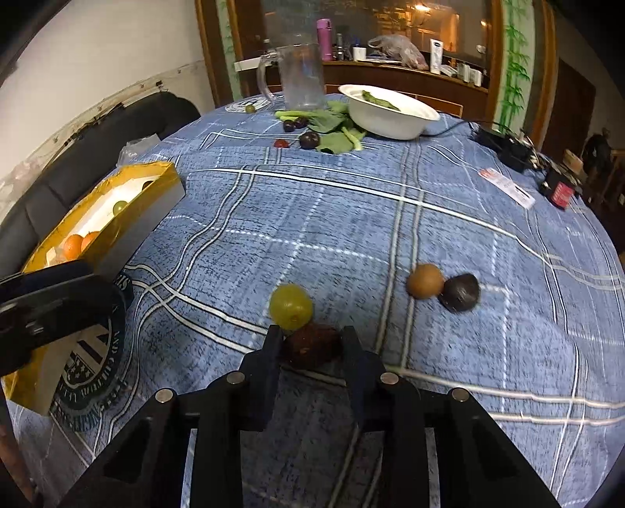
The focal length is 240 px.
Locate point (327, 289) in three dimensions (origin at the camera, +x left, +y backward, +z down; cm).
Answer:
(-1.2, -14.9, 1.3)

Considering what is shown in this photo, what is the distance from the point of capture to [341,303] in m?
0.142

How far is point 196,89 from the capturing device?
113.7 cm

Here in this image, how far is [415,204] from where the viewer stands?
0.190 metres

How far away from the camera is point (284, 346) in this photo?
114 mm

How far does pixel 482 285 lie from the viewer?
134 millimetres

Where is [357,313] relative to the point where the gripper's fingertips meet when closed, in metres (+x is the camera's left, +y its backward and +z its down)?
(-0.027, -0.008, -0.011)

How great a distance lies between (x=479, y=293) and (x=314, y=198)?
15.1 centimetres

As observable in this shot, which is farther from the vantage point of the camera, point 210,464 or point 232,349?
point 232,349

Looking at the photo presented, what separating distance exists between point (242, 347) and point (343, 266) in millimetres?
83

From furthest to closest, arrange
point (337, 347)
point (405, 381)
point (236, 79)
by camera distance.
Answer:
point (236, 79) > point (337, 347) > point (405, 381)

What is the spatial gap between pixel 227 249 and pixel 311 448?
0.147m

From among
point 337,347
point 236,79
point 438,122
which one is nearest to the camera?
point 337,347

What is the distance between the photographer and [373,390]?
2.86 inches

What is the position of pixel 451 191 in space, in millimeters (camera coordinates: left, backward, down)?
(-146, -206, -80)

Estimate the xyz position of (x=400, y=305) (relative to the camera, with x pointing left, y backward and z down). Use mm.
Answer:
(-56, -138, 22)

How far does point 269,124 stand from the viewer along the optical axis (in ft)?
1.189

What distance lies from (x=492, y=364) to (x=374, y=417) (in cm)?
10.0

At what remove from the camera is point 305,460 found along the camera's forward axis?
0.290 ft

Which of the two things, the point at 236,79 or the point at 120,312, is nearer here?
the point at 120,312

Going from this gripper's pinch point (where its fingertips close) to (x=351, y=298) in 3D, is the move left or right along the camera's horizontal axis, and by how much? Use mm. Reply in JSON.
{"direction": "right", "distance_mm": 25}

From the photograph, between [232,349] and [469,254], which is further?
[469,254]

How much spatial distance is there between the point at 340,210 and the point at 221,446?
0.180 meters

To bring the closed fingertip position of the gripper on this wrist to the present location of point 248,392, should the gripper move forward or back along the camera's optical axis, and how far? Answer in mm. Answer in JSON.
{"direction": "back", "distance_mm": 56}

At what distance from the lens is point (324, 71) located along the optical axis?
0.783 meters

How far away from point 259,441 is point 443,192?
252 mm

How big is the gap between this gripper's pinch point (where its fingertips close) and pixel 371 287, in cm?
4.9
